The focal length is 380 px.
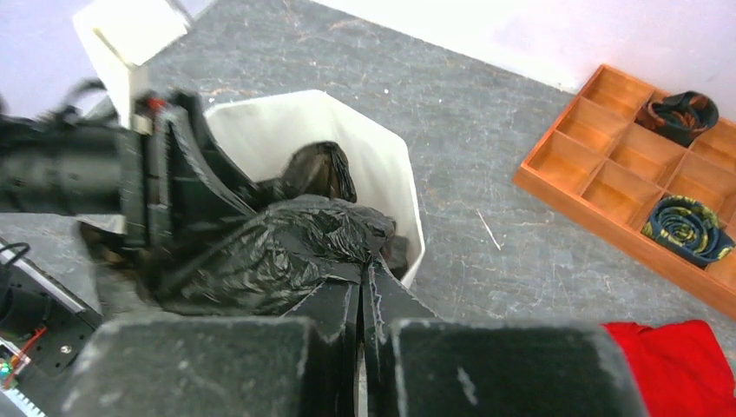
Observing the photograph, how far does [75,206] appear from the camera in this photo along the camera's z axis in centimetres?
21.4

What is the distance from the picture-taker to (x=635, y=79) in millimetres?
600

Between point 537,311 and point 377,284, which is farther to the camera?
point 537,311

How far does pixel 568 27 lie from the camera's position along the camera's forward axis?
1.963 ft

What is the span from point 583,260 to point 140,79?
1.807ft

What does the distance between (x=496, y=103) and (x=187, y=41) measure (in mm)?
629

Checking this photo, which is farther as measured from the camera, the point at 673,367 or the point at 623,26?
the point at 623,26

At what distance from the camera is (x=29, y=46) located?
63.9 centimetres

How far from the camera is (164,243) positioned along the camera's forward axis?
209mm

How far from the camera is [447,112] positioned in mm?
648

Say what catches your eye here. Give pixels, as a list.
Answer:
- film (278, 252)
- bin (382, 157)

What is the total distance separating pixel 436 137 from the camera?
0.626 meters

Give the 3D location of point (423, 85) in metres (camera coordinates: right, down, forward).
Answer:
(0.103, -0.225, 0.678)

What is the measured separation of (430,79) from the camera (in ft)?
2.243

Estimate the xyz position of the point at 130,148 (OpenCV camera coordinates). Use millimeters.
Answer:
(-127, -33, 200)

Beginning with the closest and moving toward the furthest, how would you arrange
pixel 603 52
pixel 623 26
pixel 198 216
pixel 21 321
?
pixel 198 216, pixel 21 321, pixel 623 26, pixel 603 52

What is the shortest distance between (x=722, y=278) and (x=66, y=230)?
94.6cm

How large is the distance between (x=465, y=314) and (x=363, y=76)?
1.491 feet
